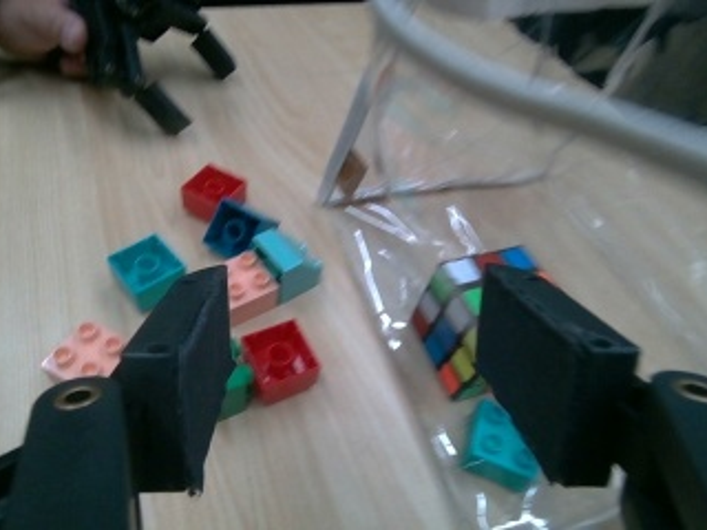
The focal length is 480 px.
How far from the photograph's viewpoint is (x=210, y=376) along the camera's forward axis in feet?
0.27

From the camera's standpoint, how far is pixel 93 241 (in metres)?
0.29

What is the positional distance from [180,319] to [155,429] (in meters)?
0.02

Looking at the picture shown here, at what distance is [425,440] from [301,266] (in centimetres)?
11.4

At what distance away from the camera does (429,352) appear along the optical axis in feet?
0.91

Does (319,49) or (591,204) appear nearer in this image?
(591,204)

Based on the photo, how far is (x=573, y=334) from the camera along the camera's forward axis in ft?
0.25

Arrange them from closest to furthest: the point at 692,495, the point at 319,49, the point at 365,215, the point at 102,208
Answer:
1. the point at 692,495
2. the point at 102,208
3. the point at 365,215
4. the point at 319,49

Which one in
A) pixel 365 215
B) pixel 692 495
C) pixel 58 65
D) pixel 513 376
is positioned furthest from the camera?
pixel 58 65

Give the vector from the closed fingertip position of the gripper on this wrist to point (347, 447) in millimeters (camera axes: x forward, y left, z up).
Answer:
(127, 3, -84)

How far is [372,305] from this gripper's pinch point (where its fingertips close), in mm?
187

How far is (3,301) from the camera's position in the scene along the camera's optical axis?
250 mm

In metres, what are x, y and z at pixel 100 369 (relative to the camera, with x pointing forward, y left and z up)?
(0.216, 0.119, -0.049)

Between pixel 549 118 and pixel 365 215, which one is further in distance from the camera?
pixel 365 215

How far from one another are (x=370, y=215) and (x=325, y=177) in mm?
44

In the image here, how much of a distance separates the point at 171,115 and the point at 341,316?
0.20 meters

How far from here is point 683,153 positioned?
89 mm

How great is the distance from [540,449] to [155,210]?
0.29 meters

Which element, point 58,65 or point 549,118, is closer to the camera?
point 549,118

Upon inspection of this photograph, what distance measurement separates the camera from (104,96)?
0.38 m

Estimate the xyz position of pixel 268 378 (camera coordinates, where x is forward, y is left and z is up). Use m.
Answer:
(0.237, 0.043, -0.057)

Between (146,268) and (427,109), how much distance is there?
1.011 ft

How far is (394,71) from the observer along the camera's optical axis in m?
0.26

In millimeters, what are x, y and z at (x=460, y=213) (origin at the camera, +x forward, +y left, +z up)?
(372, -80, 39)

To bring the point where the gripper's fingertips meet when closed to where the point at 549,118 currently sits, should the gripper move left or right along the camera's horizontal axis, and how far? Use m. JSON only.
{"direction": "right", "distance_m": 0.041}

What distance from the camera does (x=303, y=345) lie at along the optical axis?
246 millimetres

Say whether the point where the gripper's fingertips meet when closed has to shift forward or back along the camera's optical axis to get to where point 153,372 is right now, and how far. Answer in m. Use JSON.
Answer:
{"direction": "back", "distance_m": 0.047}
